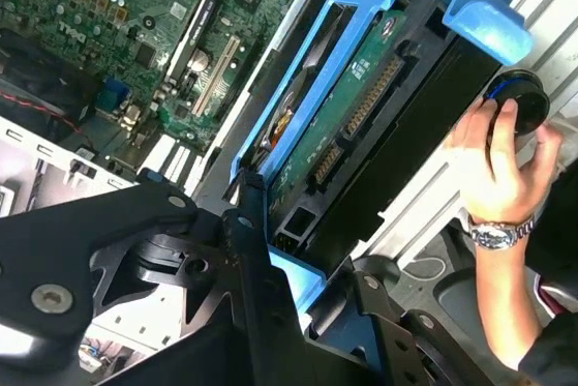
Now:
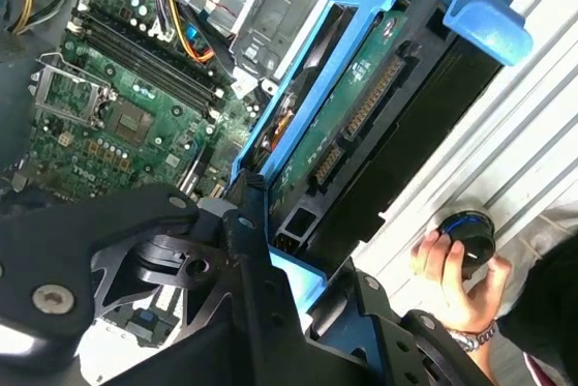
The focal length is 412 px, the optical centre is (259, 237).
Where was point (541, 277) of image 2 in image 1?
[564, 191]
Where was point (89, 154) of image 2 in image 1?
[77, 7]
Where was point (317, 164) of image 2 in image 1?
moved
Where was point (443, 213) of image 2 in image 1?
hidden
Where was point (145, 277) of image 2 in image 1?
moved
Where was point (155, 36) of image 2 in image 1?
out of view
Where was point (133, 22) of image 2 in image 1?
out of view
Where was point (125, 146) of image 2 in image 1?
out of view
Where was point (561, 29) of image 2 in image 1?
out of view
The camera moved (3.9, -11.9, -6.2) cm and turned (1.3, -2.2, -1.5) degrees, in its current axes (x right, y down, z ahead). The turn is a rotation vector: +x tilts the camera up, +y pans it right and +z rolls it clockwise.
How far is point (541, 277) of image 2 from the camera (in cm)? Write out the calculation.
Match in image 1: (564, 191)
Lens distortion: small
Without the rotation = (564, 191) rotated by (-1.3, 2.2, 1.5) degrees = (590, 208)
Shift in y = 208 - 277 = -69 px
Pixels from centre = 208 - 237 = -29 px
Depth = (focal length * move down - pixels from centre * move ahead) / shift = (412 * (-11.9) - (-29) * (-6.2)) / (-69) = (-4902.8 - 179.8) / (-69) = -5082.6 / (-69) = 73.7 cm
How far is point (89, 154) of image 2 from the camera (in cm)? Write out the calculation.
Match in image 1: (77, 7)
Lens distortion: small
Without the rotation = (77, 7) rotated by (-1.3, 2.2, 1.5) degrees = (103, 18)
Shift in y = 18 - 154 = -136 px
Pixels from centre = 18 - 237 = -219 px
Depth = (focal length * move down - pixels from centre * move ahead) / shift = (412 * (-11.9) - (-219) * (-6.2)) / (-136) = (-4902.8 - 1357.8) / (-136) = -6260.6 / (-136) = 46.0 cm
